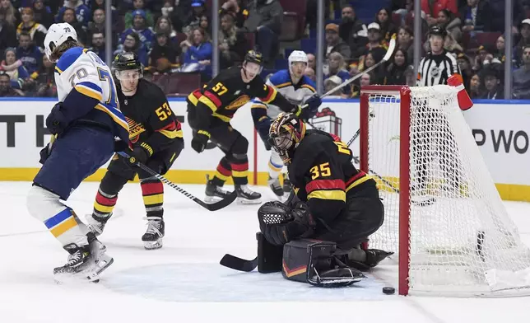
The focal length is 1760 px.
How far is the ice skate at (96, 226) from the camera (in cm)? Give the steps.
Edge pixels: (85, 216), (106, 222)
Real size ~ 12.3 cm
Size in pixels = sqrt((106 - 85)**2 + (222 - 216)**2) = 22 px
Depth = focal length * real size / size in pixels = 1760 * 12.3 / 22 = 984.0 cm
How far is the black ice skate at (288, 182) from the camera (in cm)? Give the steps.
Edge pixels: (286, 174), (288, 192)
Real size ~ 14.4 cm
Size in pixels = sqrt((288 - 286)**2 + (192 - 174)**2) = 18 px
Depth = focal length * real size / size in pixels = 1760 * 14.4 / 18 = 1408.0 cm
